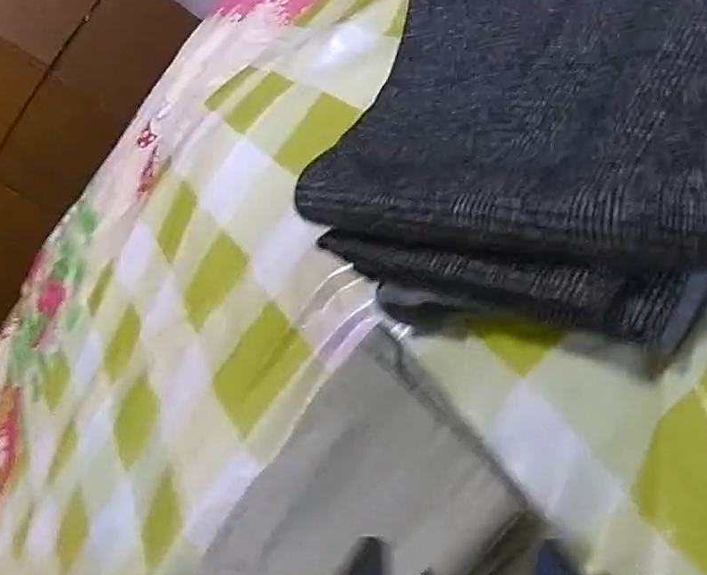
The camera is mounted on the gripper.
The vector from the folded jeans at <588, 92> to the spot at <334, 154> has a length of 4.6 inches.
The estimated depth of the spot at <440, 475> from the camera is 7.2 inches.
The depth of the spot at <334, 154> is 11.3 inches.
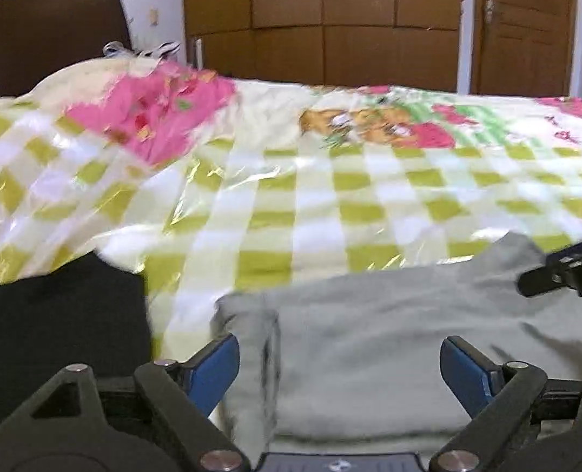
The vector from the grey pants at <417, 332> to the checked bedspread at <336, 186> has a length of 12.9 inches.
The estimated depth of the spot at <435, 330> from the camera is 11.4 inches.
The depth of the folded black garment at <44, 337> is 11.2 inches.
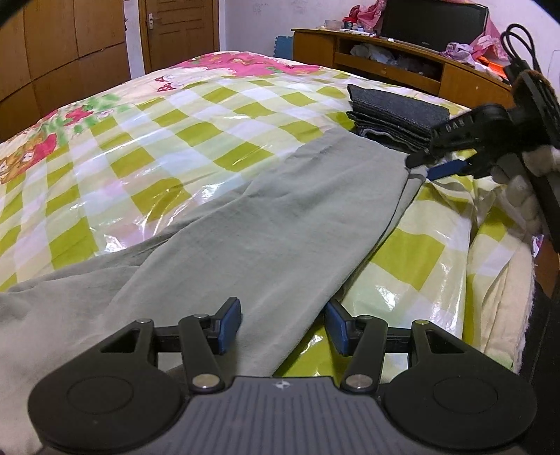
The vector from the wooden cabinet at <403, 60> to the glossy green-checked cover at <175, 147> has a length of 50.6 inches.
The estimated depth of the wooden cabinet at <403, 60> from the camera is 38.8 inches.
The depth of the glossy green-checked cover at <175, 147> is 13.2 inches.
